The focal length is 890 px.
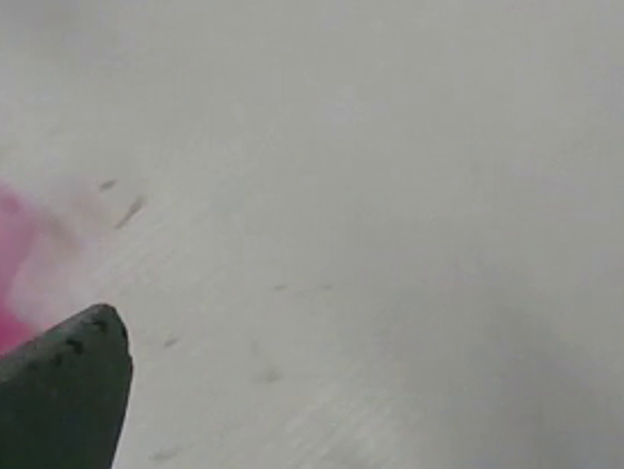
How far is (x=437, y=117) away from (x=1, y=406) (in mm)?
281

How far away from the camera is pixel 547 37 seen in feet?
1.202

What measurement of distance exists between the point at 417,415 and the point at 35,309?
15.6cm

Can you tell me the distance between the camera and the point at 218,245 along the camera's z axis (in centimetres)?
35.9

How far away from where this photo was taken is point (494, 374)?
0.328m

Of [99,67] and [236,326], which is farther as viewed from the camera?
[99,67]

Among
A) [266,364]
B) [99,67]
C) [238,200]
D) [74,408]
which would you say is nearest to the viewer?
[74,408]

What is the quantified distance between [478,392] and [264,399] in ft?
0.264

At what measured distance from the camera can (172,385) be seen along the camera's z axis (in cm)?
34.5

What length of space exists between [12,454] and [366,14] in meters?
0.305

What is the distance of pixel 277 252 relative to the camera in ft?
1.165

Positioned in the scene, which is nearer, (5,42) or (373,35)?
(373,35)

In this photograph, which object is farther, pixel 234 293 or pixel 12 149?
pixel 12 149

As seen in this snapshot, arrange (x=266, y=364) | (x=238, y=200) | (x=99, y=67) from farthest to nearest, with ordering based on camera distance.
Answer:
(x=99, y=67) → (x=238, y=200) → (x=266, y=364)

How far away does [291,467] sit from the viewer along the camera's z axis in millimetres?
329

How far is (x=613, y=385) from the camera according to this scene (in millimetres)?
320

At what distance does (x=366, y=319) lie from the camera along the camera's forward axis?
34.2 centimetres

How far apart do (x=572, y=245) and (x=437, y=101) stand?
8.1cm

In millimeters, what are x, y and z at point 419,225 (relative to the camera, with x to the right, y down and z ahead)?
(43, -4, 350)

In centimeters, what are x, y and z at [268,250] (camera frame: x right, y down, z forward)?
(-1.7, 0.6, 35.6)

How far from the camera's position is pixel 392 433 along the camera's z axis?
0.327 metres

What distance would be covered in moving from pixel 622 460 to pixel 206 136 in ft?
0.680

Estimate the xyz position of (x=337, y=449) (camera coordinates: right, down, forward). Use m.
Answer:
(0.010, 0.079, 0.329)
